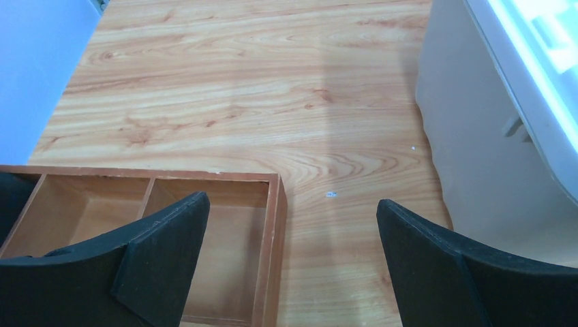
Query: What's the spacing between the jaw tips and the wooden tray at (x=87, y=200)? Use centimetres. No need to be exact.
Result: approximately 20 centimeters
